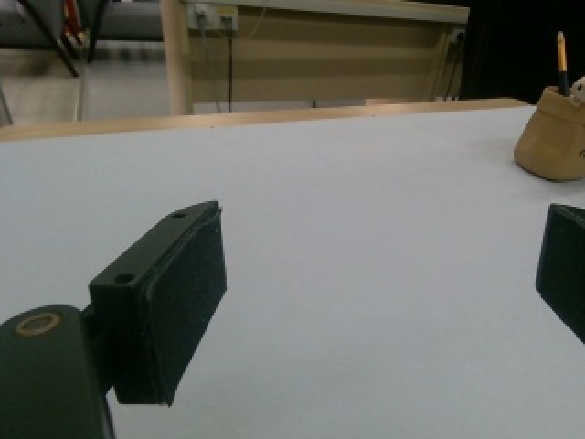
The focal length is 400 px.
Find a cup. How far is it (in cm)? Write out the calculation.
Pixel: (563, 139)
Opposite edges: (544, 178), (581, 105)
Apparent span = √((581 − 544)² + (178 − 105)²) = 82 px
Physical span ≈ 7.3 cm
Distance from the camera = focal length × physical span / apparent span = 400 × 7.3 / 82 = 35.6 cm
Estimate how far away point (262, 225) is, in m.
0.267
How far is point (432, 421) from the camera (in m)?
0.163
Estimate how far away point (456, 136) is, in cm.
46.4
